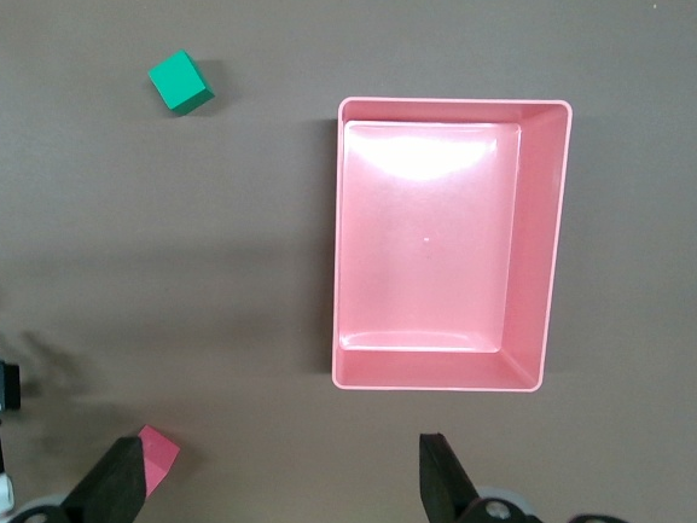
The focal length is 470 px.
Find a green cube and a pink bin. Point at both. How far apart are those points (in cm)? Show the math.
Green cube: pixel (178, 79), depth ≈ 52.4 cm
Pink bin: pixel (451, 184), depth ≈ 58.5 cm
Gap across the image ≈ 34.2 cm
Depth gap = 58.5 − 52.4 = 6.1 cm
Straight-line distance = √(gap across the image² + depth gap²) = √(34.2² + 6.1²) = 34.7 cm
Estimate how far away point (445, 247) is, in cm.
60.2
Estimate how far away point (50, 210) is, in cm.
60.6
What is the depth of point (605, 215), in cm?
58.9
